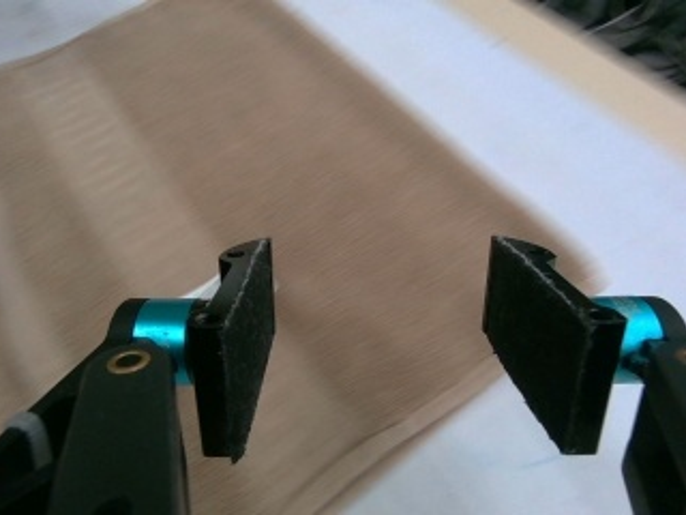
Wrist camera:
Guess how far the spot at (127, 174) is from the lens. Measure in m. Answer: About 0.264 meters.
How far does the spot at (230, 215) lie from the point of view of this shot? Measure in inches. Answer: About 9.8 inches.
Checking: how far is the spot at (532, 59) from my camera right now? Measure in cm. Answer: About 31.4 centimeters.
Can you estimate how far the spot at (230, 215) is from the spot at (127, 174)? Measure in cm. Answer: About 7.0 centimeters.
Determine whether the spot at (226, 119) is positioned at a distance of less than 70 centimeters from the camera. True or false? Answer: True.
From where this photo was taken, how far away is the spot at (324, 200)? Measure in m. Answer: About 0.253 meters.
